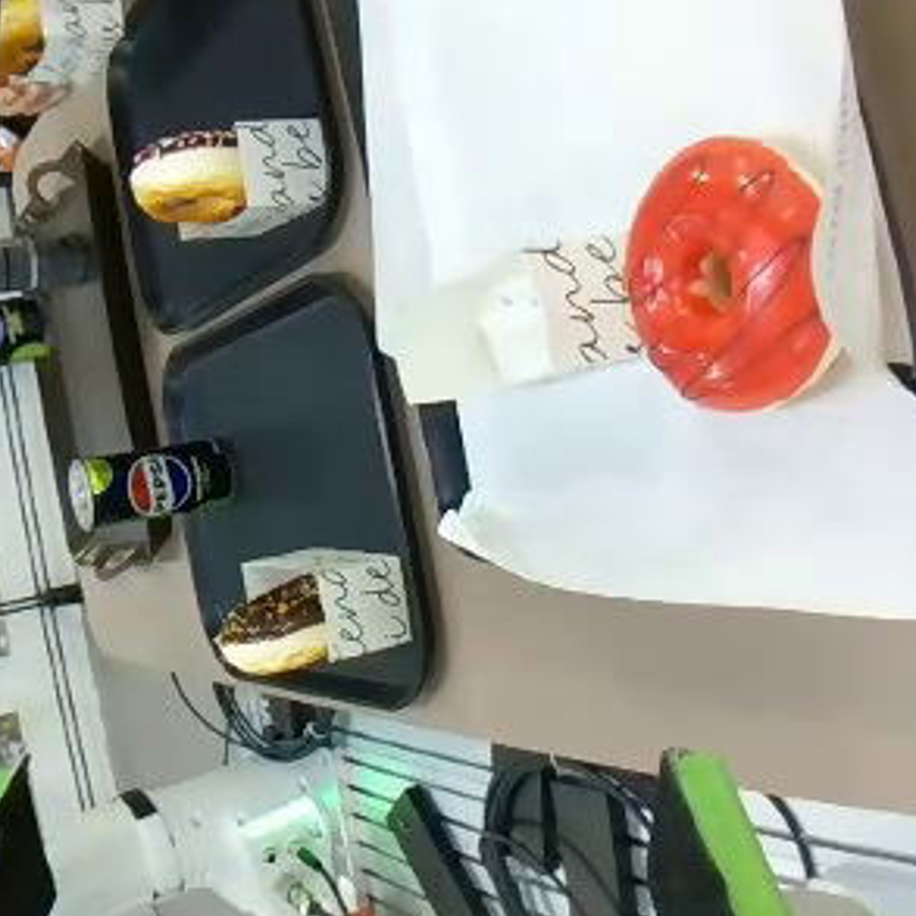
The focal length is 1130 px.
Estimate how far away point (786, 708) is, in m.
0.42
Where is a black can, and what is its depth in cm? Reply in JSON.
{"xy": [170, 479], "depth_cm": 82.3}
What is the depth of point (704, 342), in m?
0.38
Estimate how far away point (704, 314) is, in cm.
37.4
